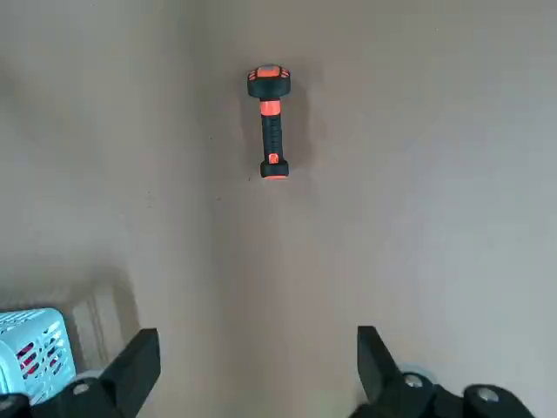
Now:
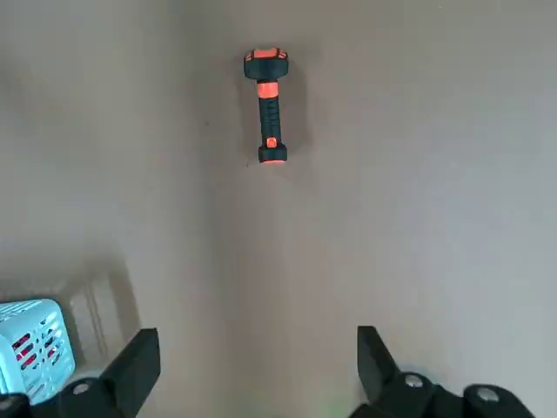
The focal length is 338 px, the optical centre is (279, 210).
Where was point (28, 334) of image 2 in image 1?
[31, 344]
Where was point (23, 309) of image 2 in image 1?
[26, 318]
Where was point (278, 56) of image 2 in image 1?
[281, 75]
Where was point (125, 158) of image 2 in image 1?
[130, 171]
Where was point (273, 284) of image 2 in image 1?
[273, 295]
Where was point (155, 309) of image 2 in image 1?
[156, 319]
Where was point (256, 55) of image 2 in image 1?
[259, 74]
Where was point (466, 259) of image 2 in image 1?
[463, 272]
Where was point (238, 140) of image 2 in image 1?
[240, 155]
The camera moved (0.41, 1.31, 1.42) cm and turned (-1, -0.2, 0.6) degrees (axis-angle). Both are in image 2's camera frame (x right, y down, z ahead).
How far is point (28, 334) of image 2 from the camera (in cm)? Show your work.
In image 1: (31, 344)
Lens distortion: small
With the camera's turn undone = (31, 344) rotated by (1, 0.2, -0.6) degrees = (36, 339)
Parallax in x = 36 - 28 = 8 px, too small to triangulate
Estimated depth ≈ 57.6 cm
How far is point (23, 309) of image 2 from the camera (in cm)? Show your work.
In image 1: (26, 318)
Lens distortion: small
With the camera's turn undone = (26, 318) rotated by (1, 0.2, -0.6) degrees = (30, 314)
Parallax in x = 30 - 23 = 7 px, too small to triangulate
Estimated depth ≈ 62.0 cm
